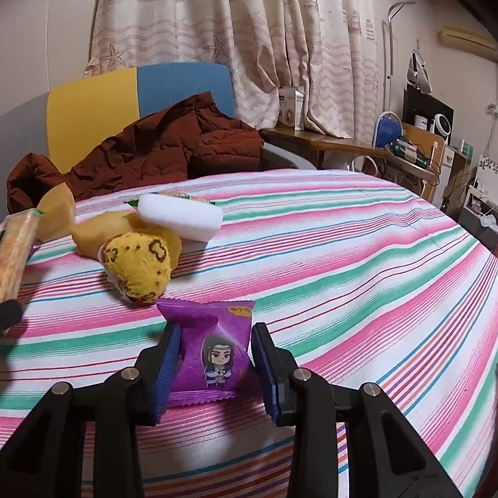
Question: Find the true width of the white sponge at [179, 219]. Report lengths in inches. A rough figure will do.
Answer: 1 in

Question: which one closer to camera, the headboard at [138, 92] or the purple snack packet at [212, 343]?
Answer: the purple snack packet

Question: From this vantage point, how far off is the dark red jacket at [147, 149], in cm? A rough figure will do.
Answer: 76 cm

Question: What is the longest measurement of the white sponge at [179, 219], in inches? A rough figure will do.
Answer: 2 in

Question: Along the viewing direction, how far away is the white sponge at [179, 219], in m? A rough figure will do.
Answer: 0.15 m

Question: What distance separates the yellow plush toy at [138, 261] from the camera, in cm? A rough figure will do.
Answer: 16 cm

